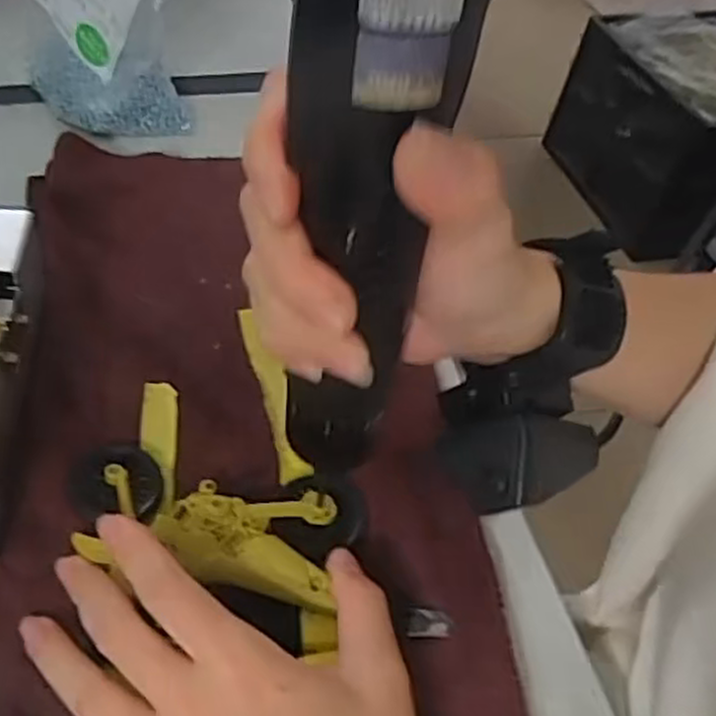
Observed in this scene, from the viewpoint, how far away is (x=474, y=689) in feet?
0.96

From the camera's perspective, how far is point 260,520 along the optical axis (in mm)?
315

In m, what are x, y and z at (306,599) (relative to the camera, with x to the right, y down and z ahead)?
(-0.021, 0.089, 0.300)

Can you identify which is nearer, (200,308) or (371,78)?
(371,78)

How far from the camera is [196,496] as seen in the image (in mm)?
314

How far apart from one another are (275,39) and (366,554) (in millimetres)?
462

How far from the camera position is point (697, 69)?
63.23 inches

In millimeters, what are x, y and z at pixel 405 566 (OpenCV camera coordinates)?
(16, 82, 325)

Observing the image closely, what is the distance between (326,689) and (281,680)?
0.01m

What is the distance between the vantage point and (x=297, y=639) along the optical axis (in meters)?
0.30

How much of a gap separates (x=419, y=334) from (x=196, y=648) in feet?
0.41

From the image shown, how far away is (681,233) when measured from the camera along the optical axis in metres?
1.53

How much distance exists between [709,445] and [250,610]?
18.0 centimetres

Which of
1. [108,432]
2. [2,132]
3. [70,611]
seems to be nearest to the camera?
[70,611]

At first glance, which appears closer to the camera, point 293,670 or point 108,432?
point 293,670

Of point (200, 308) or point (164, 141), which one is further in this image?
point (164, 141)

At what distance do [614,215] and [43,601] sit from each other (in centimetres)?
146.4

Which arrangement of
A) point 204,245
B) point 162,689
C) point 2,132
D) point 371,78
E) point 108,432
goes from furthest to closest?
point 2,132
point 204,245
point 108,432
point 162,689
point 371,78

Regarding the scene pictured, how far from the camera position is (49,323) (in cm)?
35.1

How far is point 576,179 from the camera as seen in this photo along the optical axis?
5.154 ft

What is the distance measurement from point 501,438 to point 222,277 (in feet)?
0.65

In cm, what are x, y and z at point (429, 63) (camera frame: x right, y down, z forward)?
(1.5, -6.3, 16.5)

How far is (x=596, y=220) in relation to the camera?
5.294 feet
